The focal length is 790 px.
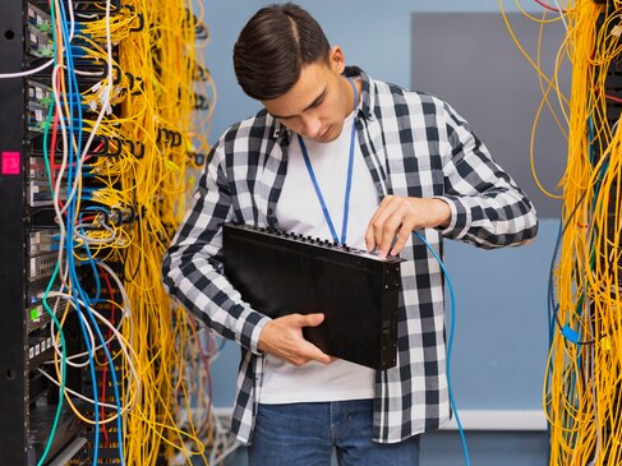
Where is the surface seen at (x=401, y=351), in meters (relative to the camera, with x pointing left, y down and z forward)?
(-0.17, 0.23, 1.49)

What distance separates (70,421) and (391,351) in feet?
2.56

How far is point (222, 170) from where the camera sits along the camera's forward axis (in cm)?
158

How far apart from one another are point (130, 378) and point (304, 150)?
74cm

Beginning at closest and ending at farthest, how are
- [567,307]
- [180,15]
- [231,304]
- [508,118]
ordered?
1. [231,304]
2. [567,307]
3. [180,15]
4. [508,118]

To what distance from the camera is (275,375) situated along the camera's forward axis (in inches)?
58.6

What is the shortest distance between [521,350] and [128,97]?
1708 mm

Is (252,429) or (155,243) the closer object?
(252,429)

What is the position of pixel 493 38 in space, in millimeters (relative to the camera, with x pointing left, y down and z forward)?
(-658, -699, 2813)

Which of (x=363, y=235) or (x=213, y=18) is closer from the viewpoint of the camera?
(x=363, y=235)

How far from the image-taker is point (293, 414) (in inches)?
57.7

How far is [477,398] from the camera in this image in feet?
9.34

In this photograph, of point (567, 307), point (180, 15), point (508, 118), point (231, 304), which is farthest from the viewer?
point (508, 118)

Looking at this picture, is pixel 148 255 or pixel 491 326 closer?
pixel 148 255

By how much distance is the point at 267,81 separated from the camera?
1.32 meters

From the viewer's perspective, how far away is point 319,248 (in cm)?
134

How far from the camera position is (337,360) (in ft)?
4.86

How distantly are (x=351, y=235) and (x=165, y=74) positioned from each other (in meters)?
1.03

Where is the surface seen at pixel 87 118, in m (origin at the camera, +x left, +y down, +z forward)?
(0.52, -0.27, 1.84)

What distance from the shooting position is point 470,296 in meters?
2.84

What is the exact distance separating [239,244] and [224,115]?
148 centimetres

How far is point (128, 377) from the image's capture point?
1902 millimetres

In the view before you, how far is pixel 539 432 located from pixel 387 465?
1582mm
